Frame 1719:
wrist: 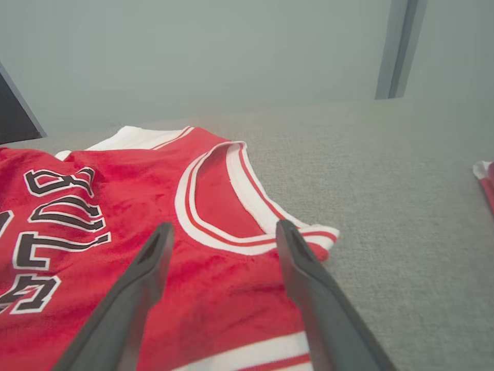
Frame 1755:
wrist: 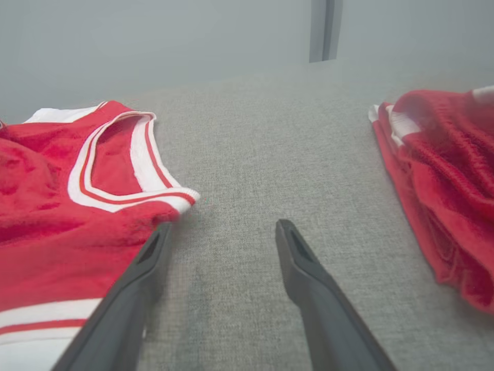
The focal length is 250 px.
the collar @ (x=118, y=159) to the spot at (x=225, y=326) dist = 6.1 inches.
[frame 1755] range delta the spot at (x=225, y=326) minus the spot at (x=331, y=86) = -6.4 inches.
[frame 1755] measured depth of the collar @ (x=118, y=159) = 7.6 inches.
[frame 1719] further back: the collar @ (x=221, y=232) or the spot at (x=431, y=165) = The spot at (x=431, y=165).
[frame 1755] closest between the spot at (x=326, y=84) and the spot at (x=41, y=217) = The spot at (x=41, y=217).
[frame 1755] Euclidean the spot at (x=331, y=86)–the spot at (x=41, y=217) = 10.5 inches.
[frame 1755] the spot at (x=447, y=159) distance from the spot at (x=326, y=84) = 6.0 inches.
